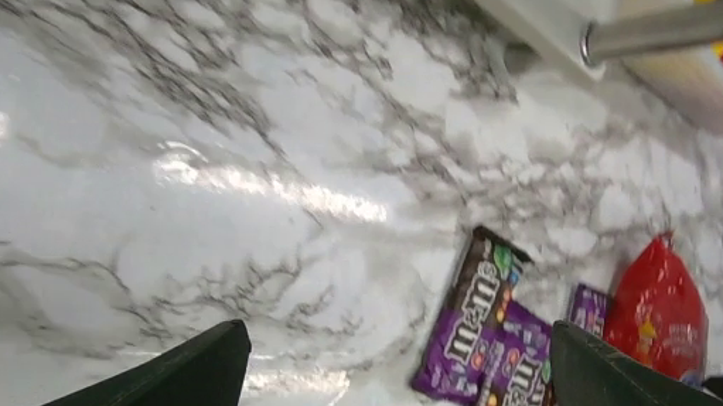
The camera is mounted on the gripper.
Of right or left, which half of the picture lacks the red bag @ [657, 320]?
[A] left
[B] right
[A] left
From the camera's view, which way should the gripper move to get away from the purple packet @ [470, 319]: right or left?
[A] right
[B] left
[B] left
